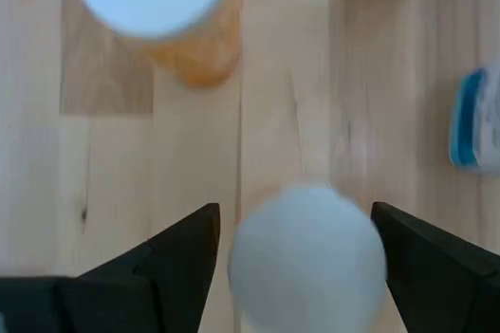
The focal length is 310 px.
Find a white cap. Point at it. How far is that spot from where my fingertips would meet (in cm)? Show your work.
Where the fingertips would meet: at (298, 217), depth ≈ 10.9 cm
White cap: at (144, 14), depth ≈ 8.4 cm
Ahead = object depth − fingertip depth = 8.4 − 10.9 = -2.5 cm
Right of the fingertips ≈ -4.4 cm
Down from the fingertips ≈ -5.9 cm
Distance = √(ahead² + right² + down²) = √((-2.5)² + (-4.4)² + (-5.9)²) = 7.8 cm
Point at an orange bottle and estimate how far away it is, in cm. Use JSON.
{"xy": [182, 24], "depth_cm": 8.4}
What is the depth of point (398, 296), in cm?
8.7
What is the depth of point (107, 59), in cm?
15.2
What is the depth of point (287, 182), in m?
0.154
